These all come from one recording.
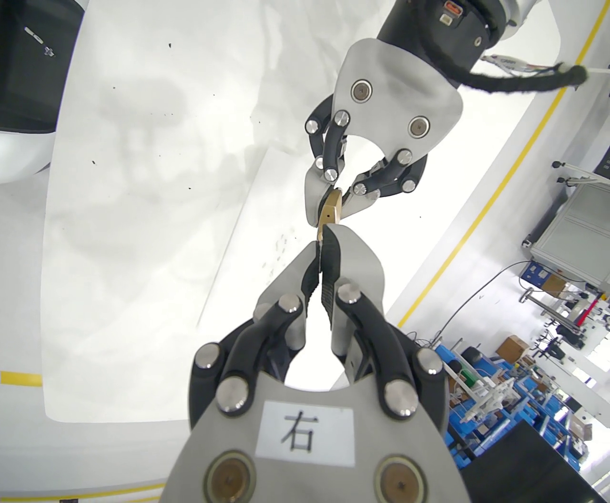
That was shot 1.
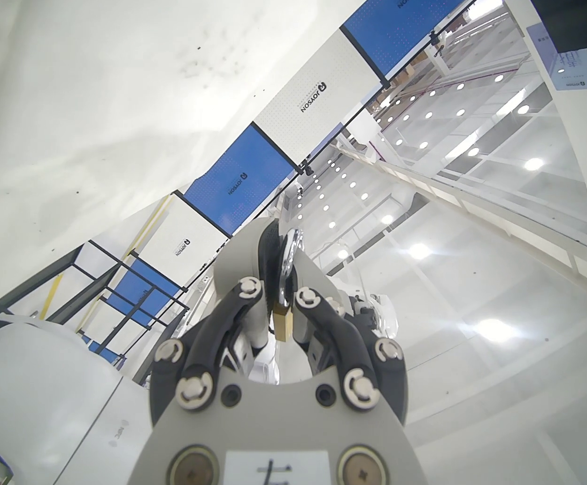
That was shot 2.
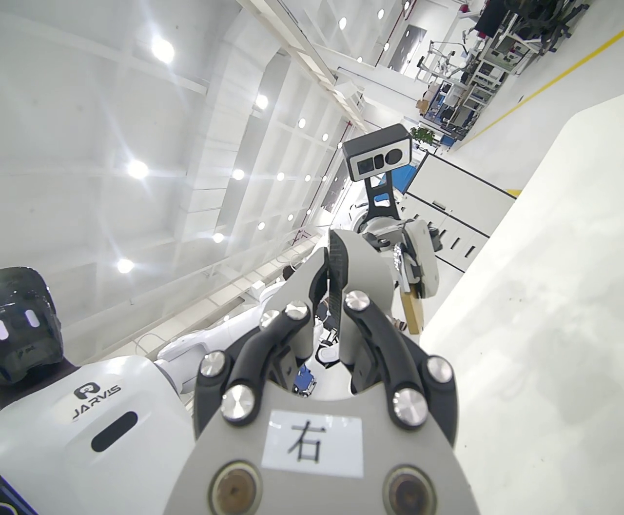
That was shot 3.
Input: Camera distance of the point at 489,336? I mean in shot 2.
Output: Somewhere near 5520mm.
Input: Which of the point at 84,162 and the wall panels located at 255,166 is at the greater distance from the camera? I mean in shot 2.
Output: The wall panels located at 255,166, it's more distant.
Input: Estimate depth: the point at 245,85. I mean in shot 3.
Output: Maybe 3331mm.
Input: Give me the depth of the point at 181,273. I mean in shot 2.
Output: That's 3961mm.
